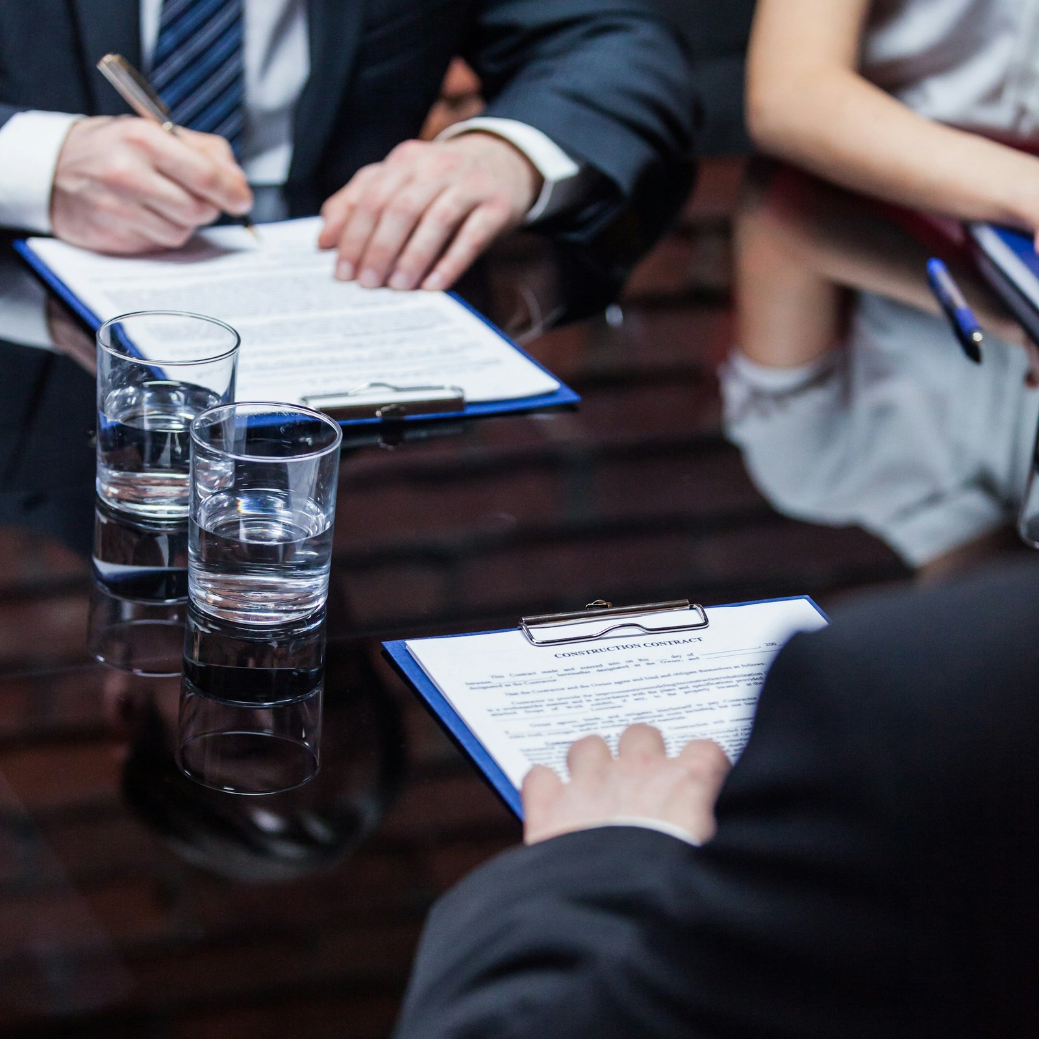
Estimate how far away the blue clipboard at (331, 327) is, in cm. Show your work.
Edge pixels: (19, 242), (575, 401)
Physical size ≈ 31.8 cm
Size in pixels = √((575 − 19)² + (401 − 242)²) = 578 px
Focal length ≈ 4390 px
Depth = focal length × physical size ÷ size in pixels = 4390 × 31.8 ÷ 578 = 241.5 cm
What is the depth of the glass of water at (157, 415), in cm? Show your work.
Edge pixels: (168, 311), (168, 523)
Physical size ≈ 10.8 cm
Size in pixels = 523 − 311 = 212 px
Depth = focal length × physical size ÷ size in pixels = 4390 × 10.8 ÷ 212 = 223.6 cm
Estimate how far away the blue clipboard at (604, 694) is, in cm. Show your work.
Edge pixels: (412, 688), (826, 621)
Physical size ≈ 20.0 cm
Size in pixels = √((826 − 412)² + (688 − 621)²) = 419 px
Depth = focal length × physical size ÷ size in pixels = 4390 × 20.0 ÷ 419 = 209.5 cm
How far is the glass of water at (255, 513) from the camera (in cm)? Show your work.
Edge pixels: (266, 403), (260, 626)
Physical size ≈ 10.9 cm
Size in pixels = √((266 − 260)² + (626 − 403)²) = 223 px
Depth = focal length × physical size ÷ size in pixels = 4390 × 10.9 ÷ 223 = 214.6 cm
